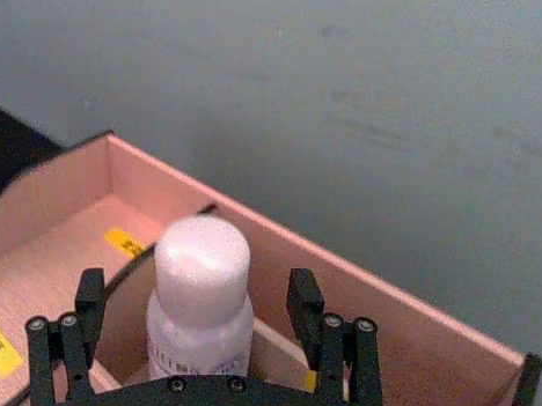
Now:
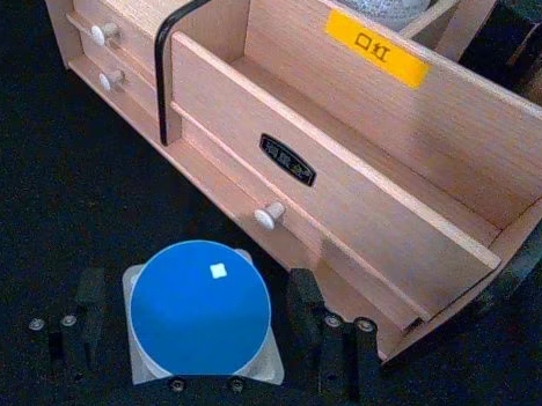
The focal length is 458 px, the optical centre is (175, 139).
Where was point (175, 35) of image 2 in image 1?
out of view
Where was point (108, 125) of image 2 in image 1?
out of view
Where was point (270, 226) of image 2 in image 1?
out of view
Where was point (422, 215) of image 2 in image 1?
out of view
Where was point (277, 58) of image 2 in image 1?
out of view
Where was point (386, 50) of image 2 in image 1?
out of view
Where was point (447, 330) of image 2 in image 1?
out of view
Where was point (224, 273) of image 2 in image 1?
out of view
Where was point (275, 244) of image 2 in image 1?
out of view
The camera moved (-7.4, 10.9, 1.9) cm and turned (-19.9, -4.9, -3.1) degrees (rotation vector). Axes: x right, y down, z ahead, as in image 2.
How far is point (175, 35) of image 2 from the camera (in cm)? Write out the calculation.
Match in image 1: out of view, so can't triangulate
Depth ≈ 22.0 cm
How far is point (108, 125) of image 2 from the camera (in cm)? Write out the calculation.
Match in image 1: out of view, so can't triangulate
Depth ≈ 30.1 cm
